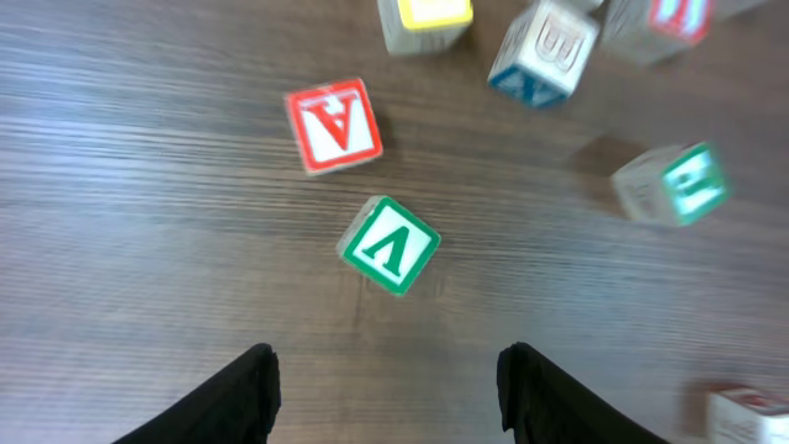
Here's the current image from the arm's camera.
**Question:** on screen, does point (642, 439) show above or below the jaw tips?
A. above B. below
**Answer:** B

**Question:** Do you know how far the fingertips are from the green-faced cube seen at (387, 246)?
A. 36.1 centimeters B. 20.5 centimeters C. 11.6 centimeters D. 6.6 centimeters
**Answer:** D

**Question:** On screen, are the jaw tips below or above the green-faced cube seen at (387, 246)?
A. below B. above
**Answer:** A

